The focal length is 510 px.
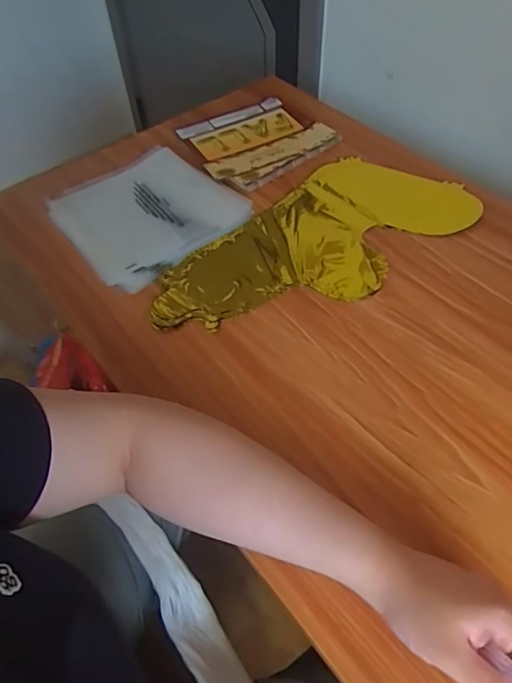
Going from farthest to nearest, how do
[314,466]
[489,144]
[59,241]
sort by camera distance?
[489,144]
[59,241]
[314,466]

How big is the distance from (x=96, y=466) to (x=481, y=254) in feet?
1.675

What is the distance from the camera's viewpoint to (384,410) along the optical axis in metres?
0.502

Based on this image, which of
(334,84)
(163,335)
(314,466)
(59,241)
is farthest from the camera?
(334,84)

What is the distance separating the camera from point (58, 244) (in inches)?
25.56

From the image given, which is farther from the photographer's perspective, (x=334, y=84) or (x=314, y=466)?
(x=334, y=84)

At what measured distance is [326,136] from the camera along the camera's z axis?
0.772 m

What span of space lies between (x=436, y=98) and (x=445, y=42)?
0.122m

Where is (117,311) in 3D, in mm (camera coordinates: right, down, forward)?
(-164, -35, 599)

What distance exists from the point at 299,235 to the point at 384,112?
0.526 metres

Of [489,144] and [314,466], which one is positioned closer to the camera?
[314,466]

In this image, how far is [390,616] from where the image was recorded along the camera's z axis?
1.175 feet

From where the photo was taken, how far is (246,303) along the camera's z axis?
1.946ft

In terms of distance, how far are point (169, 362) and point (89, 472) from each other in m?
0.166

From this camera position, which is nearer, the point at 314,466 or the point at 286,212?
the point at 314,466

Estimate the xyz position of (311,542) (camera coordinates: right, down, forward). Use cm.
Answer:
(4.2, 15.2, 38.4)

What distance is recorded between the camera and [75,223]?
2.239 ft

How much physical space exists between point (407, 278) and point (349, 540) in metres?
0.343

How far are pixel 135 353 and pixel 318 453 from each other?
230mm

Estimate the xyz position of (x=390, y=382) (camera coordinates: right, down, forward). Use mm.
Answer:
(138, 42, 519)

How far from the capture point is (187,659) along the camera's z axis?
0.573 m

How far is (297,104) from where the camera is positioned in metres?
0.838

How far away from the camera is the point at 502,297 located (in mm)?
595
